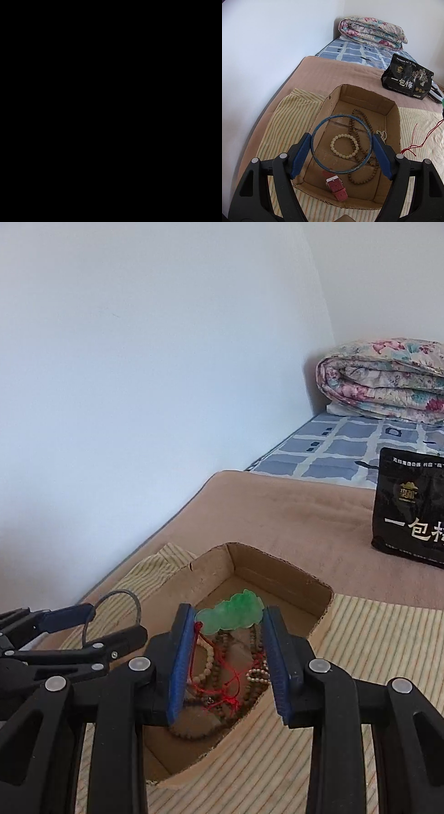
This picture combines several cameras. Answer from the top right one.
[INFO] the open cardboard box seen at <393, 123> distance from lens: 23.4 centimetres
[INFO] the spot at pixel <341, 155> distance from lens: 21.3 centimetres
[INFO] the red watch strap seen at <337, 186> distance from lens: 12.7 centimetres
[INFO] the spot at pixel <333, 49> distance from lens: 69.9 centimetres
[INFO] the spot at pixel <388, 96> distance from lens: 36.0 centimetres
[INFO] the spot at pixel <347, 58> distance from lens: 57.0 centimetres
